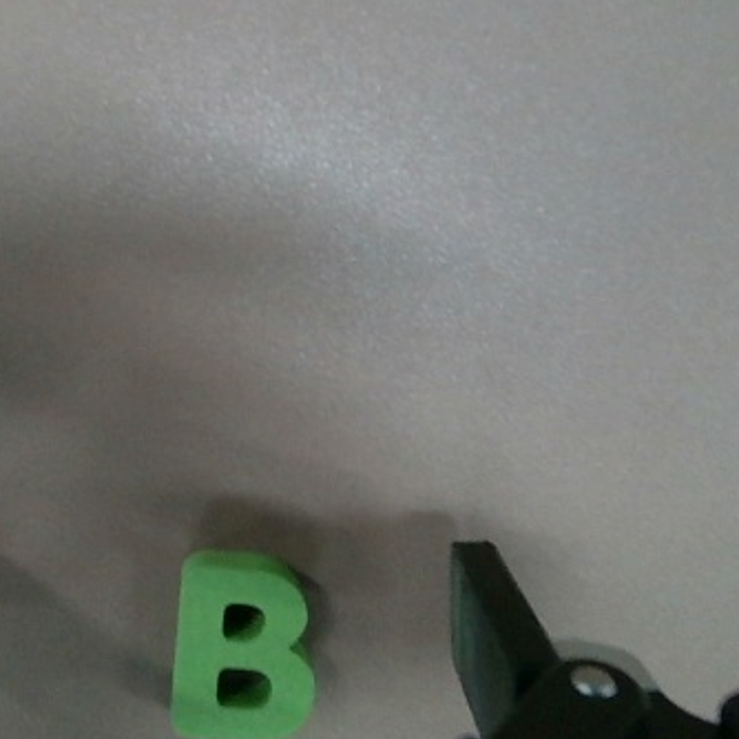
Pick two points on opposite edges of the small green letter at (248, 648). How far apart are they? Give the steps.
Physical span ~ 2.2 cm
Endpoints: (177, 644), (303, 652)
Span in pixels = sqrt((303 - 177)**2 + (652 - 644)**2) = 126 px
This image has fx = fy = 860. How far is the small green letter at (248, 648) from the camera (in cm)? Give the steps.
Distance from the camera = focal length * physical span / span in pixels = 860 * 2.2 / 126 = 15.0 cm
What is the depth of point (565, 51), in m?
0.15
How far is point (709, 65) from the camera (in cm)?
15.5
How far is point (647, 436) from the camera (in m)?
0.16
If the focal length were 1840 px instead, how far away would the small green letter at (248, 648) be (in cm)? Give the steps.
Distance from the camera = focal length * physical span / span in pixels = 1840 * 2.2 / 126 = 32.1 cm
